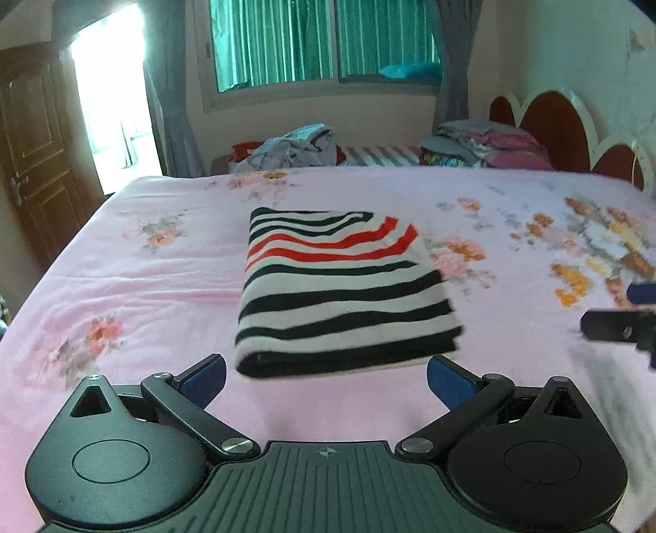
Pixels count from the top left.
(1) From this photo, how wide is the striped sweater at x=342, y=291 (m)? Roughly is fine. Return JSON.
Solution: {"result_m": 0.21}
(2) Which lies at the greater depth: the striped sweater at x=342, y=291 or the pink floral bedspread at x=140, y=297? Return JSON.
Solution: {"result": "pink floral bedspread"}
